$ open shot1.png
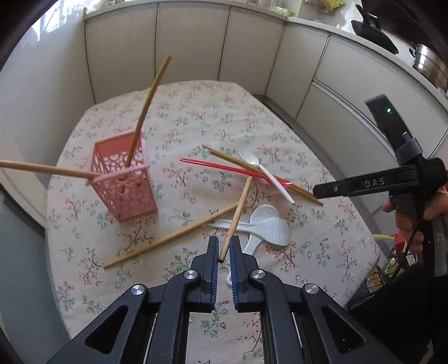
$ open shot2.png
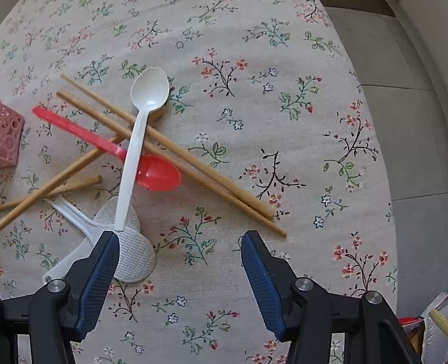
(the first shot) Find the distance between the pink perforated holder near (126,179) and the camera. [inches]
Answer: approximately 6.5 inches
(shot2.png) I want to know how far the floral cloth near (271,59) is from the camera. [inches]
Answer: approximately 8.7 inches
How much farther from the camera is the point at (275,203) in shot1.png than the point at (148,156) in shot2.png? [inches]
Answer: 3.9 inches
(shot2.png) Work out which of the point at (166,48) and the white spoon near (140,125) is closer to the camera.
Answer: the white spoon near (140,125)
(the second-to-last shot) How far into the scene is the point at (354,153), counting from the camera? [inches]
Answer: approximately 25.7 inches
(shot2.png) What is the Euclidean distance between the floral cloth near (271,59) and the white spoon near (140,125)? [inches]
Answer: approximately 5.5 inches
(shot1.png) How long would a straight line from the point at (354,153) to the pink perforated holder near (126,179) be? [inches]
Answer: approximately 35.9 inches
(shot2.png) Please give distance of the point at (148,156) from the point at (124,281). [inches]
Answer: approximately 4.2 inches
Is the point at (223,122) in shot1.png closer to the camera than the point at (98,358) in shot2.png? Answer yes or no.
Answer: no
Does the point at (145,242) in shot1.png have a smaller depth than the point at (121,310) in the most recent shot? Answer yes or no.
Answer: no
